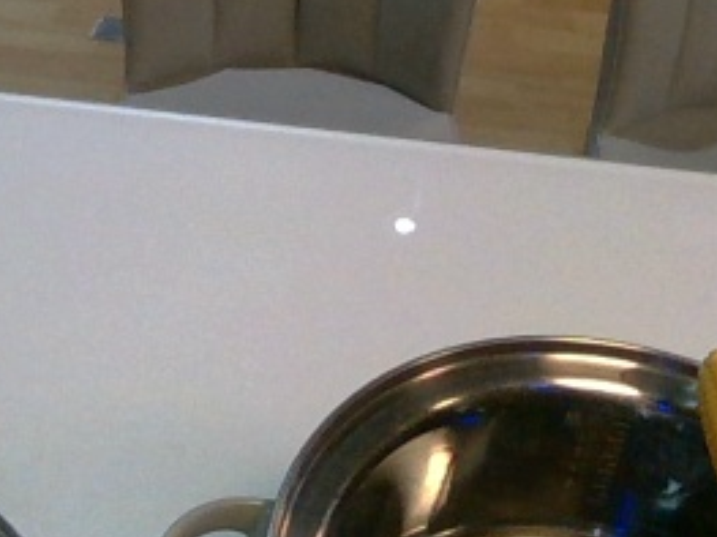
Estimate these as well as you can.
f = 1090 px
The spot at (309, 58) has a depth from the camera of 1.50 meters.
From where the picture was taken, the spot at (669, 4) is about 1.38 meters away.
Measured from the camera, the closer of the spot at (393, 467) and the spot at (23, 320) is the spot at (393, 467).
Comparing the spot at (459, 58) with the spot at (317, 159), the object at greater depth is the spot at (459, 58).
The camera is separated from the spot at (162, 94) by 1.43 meters.
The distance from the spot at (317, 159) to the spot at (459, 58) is 0.66 meters.
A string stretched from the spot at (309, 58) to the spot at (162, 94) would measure 0.21 meters.
